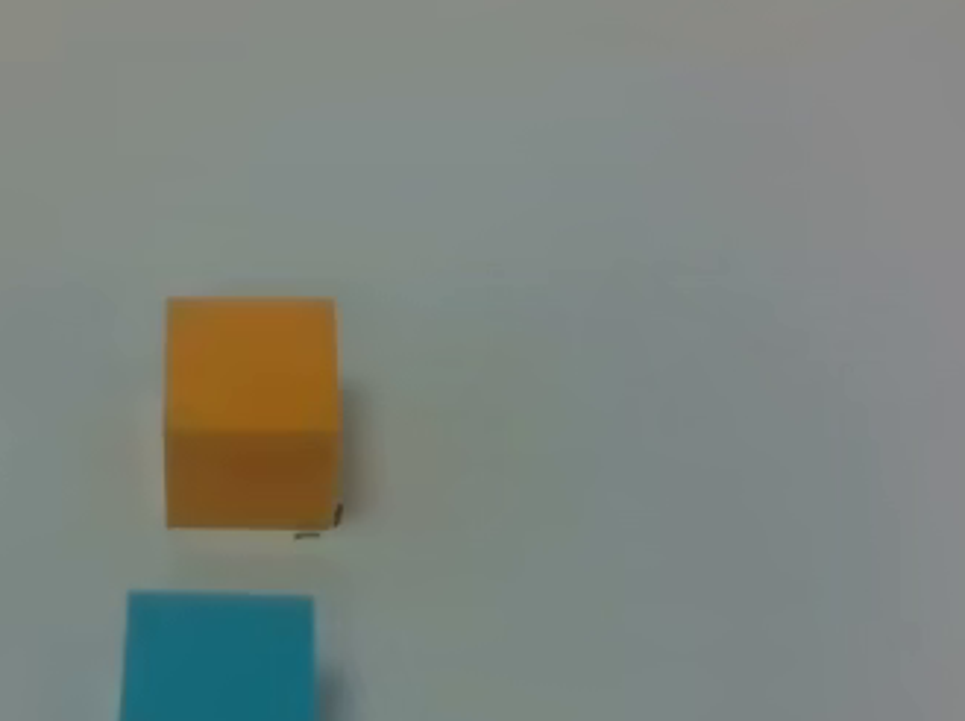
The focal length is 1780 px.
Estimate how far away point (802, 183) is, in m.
0.517
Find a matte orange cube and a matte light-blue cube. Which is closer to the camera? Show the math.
Matte orange cube: pixel (253, 364), depth ≈ 41.7 cm
Matte light-blue cube: pixel (221, 663), depth ≈ 37.3 cm
Comparison: 37.3 < 41.7
Closer: matte light-blue cube
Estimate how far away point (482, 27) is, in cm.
54.8
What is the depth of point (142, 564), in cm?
43.5
